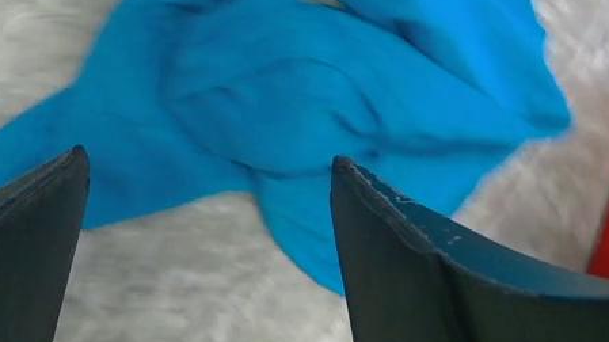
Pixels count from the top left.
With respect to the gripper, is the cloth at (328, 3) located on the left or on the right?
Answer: right
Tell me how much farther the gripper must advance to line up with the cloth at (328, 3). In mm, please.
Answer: 163
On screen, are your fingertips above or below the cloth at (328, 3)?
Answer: below
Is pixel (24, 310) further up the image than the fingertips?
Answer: no
